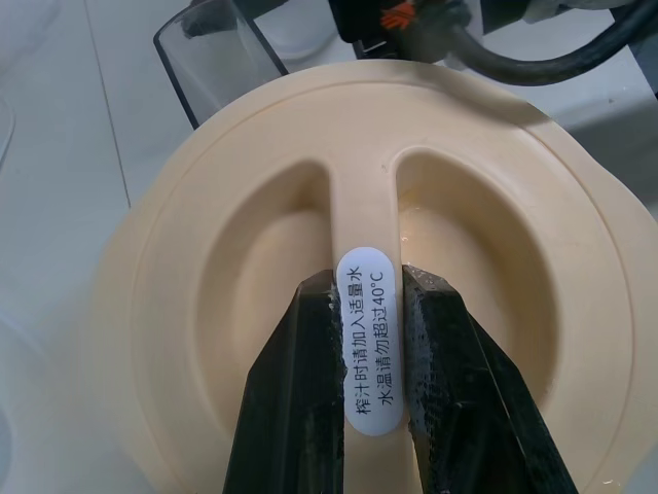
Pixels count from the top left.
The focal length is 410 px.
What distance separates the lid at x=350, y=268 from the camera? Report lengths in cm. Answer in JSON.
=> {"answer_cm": 9.5}
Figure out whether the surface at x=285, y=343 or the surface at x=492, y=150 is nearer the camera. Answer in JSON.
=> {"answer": "surface at x=285, y=343"}
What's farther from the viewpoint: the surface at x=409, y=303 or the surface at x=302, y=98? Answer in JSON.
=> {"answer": "surface at x=302, y=98"}
